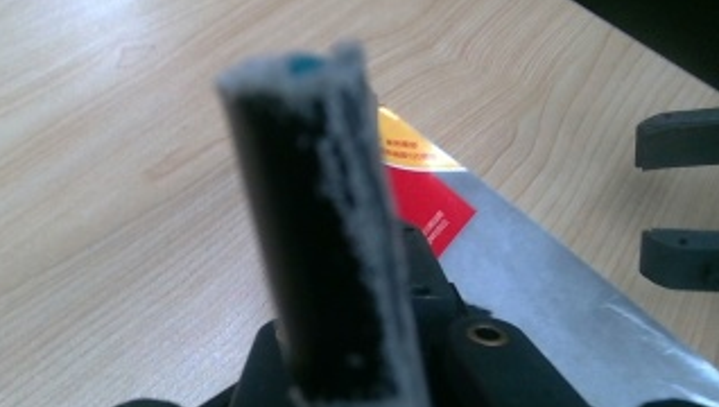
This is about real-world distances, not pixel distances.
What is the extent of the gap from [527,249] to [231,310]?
124 millimetres

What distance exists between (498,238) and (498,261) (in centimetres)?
1.1

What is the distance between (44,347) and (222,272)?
0.062 m

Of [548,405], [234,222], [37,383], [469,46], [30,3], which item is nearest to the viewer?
[548,405]

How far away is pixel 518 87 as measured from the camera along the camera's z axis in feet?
0.897

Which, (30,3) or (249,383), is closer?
(249,383)

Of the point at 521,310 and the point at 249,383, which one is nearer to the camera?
the point at 249,383

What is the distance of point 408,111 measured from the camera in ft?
0.795

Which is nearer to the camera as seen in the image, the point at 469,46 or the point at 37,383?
the point at 37,383

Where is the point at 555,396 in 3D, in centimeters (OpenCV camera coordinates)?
(2.4, 2.4, 6.2)

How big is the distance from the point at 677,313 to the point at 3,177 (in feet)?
0.914

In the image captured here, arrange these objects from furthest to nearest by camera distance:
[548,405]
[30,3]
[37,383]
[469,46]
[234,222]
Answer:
[469,46] → [30,3] → [234,222] → [37,383] → [548,405]

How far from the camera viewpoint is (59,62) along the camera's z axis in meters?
0.207

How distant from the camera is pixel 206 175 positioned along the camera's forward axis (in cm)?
19.5

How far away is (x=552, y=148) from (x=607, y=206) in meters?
0.038

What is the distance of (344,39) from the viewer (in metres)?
0.253

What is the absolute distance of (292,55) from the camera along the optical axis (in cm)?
24.3

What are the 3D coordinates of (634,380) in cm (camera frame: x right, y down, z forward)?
(10.4, 6.7, 19.2)

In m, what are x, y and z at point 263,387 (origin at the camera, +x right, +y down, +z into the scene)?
(-0.013, 0.025, 0.064)

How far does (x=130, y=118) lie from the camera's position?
0.200m

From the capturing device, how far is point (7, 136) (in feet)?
0.596

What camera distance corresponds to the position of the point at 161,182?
0.188 meters

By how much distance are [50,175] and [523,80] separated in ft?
0.771
